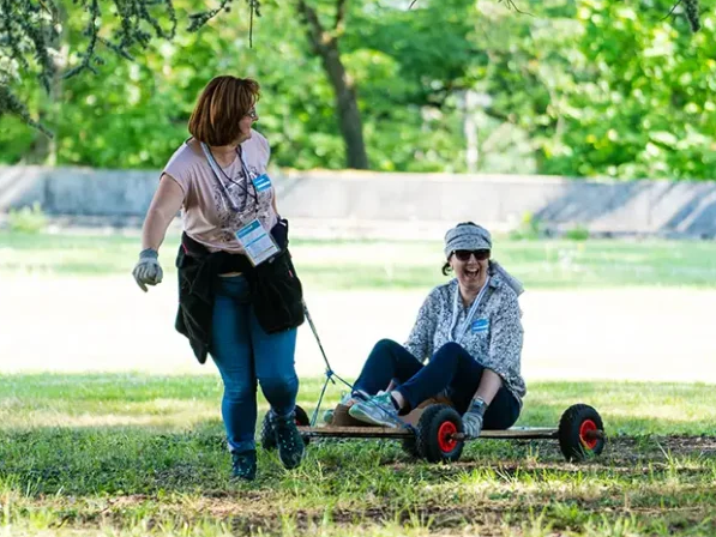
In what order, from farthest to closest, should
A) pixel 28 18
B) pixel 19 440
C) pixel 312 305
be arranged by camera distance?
pixel 312 305 > pixel 28 18 > pixel 19 440

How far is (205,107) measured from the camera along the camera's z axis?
15.6 metres

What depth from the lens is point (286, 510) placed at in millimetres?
14180

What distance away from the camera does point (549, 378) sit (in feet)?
93.1

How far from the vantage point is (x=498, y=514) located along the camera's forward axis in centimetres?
1385

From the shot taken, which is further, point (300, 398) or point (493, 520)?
point (300, 398)

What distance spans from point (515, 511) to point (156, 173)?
5583cm

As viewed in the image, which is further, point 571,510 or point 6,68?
point 6,68

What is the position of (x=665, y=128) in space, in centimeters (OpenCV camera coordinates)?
(648, -295, 7952)

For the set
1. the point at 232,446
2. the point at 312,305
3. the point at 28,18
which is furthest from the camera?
the point at 312,305

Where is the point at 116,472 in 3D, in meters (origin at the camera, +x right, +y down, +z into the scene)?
(-1.07, 0.91, 16.72)

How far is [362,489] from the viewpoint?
15.2 metres

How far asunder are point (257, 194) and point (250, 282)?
0.37m

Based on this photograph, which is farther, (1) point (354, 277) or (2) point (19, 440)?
(1) point (354, 277)

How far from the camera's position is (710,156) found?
77.8m

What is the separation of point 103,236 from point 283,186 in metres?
5.58

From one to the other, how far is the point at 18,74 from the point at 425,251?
3189 cm

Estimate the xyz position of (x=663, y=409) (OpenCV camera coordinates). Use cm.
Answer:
(187, 86, 2305)

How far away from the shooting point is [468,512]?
45.7ft

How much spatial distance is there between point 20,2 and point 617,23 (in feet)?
180

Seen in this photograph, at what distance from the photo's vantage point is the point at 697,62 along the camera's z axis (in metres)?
79.6

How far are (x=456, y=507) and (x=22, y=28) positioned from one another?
36.0 ft

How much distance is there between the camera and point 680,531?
1284cm
